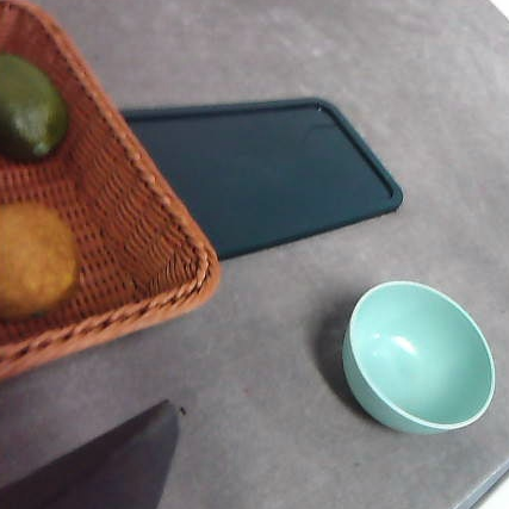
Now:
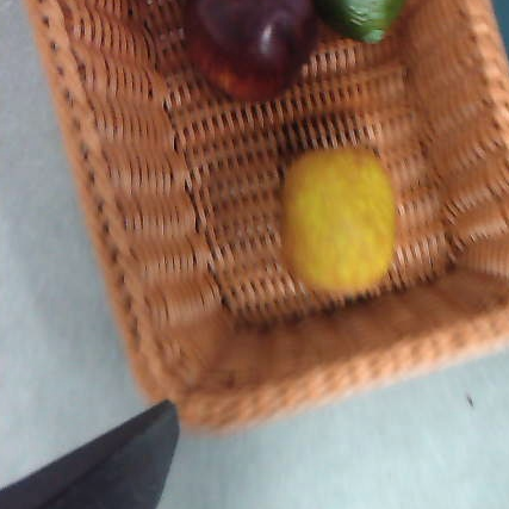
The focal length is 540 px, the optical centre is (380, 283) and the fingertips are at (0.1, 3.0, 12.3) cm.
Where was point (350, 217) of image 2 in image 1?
[30, 239]
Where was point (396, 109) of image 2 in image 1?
[70, 205]
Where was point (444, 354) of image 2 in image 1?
[128, 319]
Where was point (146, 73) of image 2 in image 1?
out of view
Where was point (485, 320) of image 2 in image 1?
[164, 297]
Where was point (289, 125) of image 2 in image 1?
out of view
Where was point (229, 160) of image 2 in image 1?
out of view
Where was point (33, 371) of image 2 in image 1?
out of view
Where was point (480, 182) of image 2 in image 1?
[145, 226]
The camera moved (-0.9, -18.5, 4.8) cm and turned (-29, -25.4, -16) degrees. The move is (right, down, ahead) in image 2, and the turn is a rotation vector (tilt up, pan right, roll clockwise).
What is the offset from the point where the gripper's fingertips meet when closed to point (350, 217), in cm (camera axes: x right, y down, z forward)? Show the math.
Match in image 1: (30, 239)
Lens distortion: small
Without the rotation = (30, 239) rotated by (29, 25.4, 16) degrees = (336, -115)
Disparity in y = -115 − 217 = -332 px
Pixels from centre = -115 − 283 = -398 px
Depth = (focal length × move down − pixels from centre × move ahead) / disparity = (540 × (-18.5) − (-398) × 4.8) / (-332) = (-9990 − (-1910.4)) / (-332) = -8079.6 / (-332) = 24.3 cm
Right of the camera = (x − centre x) × depth / focal length = (350 − 380) × 24.3 / 540 = -1.4 cm
Down from the camera = (y − centre y) × depth / focal length = (217 − 283) × 24.3 / 540 = -3.0 cm
Offset = (right, down, depth) − fingertips = (-1.4, -3.0, 24.3) − (0.1, 3.0, 12.3) = (-1.5, -6.0, 12.0) cm
Between the fingers? no
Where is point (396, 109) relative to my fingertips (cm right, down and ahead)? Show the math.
Match in image 1: (70, 205)
Lens distortion: small
Without the rotation = (70, 205) rotated by (29, 25.4, 16) degrees = (377, -156)
Disparity in y = -156 − 109 = -265 px
Pixels from centre = -156 − 283 = -439 px
Depth = (focal length × move down − pixels from centre × move ahead) / disparity = (540 × (-18.5) − (-439) × 4.8) / (-265) = (-9990 − (-2107.2)) / (-265) = -7882.8 / (-265) = 29.7 cm
Right of the camera = (x − centre x) × depth / focal length = (396 − 380) × 29.7 / 540 = 0.9 cm
Down from the camera = (y − centre y) × depth / focal length = (109 − 283) × 29.7 / 540 = -9.6 cm
Offset = (right, down, depth) − fingertips = (0.9, -9.6, 29.7) − (0.1, 3.0, 12.3) = (0.8, -12.6, 17.4) cm
Between the fingers? no
